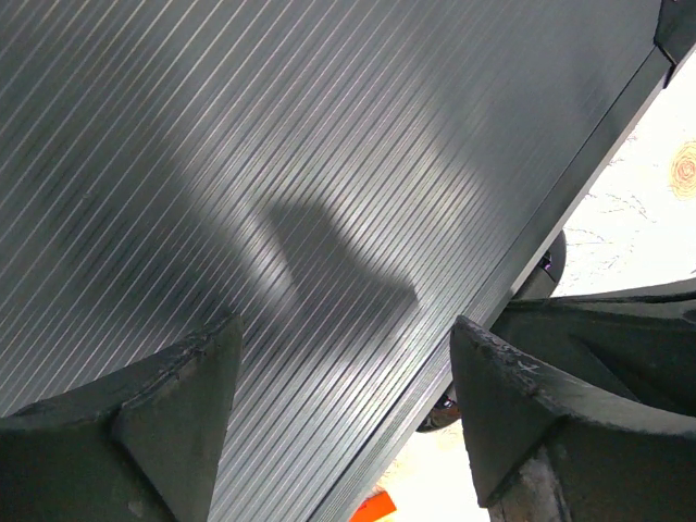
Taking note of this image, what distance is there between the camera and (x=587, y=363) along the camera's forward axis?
173 millimetres

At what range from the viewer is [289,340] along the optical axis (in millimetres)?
157

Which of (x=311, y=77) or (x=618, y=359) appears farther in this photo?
(x=618, y=359)

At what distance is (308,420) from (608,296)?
120mm

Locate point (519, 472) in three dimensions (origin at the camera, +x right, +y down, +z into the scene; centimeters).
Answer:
(3.2, 4.0, 8.7)

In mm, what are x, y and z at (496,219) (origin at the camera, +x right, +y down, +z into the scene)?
(54, -15, 171)

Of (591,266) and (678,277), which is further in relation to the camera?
(678,277)

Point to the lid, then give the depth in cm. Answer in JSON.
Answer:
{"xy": [211, 163], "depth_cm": 14.0}

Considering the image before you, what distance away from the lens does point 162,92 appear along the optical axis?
0.132 m

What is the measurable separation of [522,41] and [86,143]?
14.4cm

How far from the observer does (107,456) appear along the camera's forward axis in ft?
0.220

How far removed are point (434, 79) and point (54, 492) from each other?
0.148 meters

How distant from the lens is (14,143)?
12.4cm

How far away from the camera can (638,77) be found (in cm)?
17.9

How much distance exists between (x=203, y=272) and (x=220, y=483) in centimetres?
7.4

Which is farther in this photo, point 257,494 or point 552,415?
point 257,494

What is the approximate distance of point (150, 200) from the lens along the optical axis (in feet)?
0.447

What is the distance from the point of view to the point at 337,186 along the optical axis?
15.2cm
